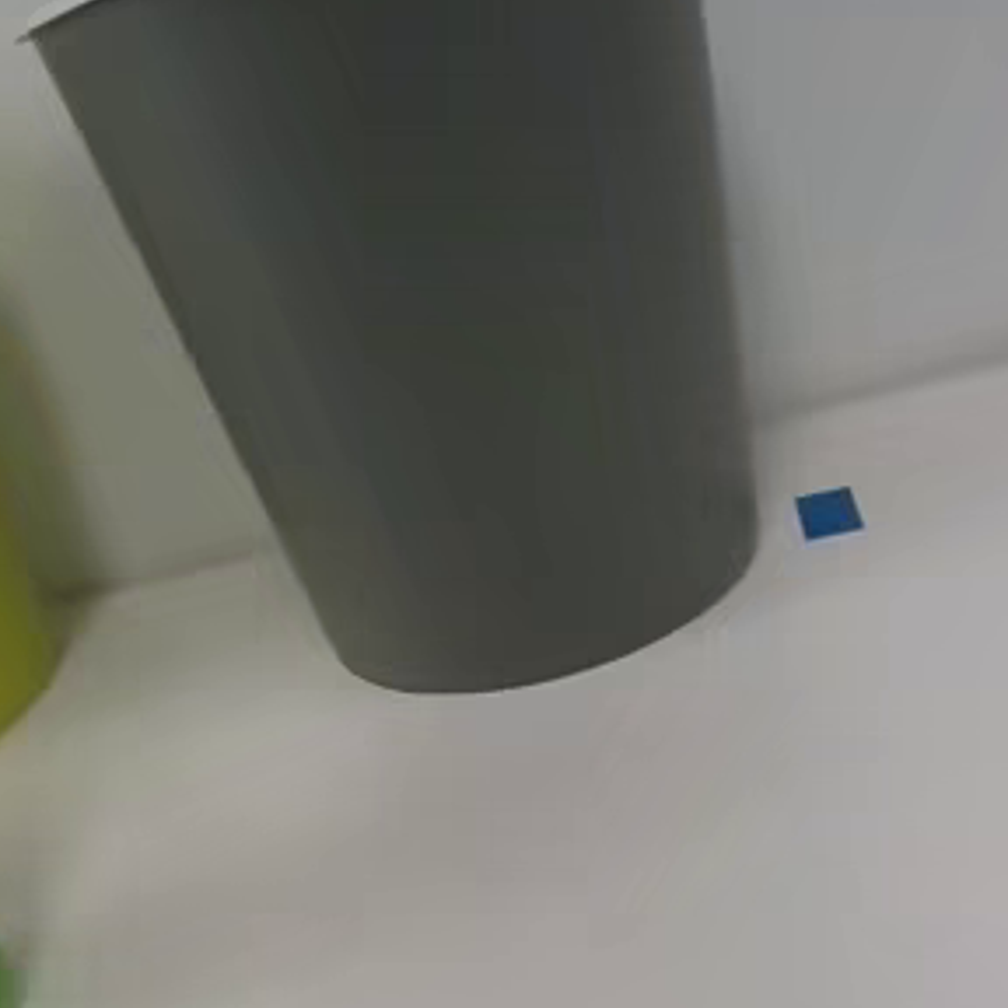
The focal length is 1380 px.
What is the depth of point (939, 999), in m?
0.271
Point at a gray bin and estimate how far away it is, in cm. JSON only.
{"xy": [446, 225], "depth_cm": 36.6}
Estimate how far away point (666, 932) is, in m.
0.315
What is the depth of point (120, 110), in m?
0.380
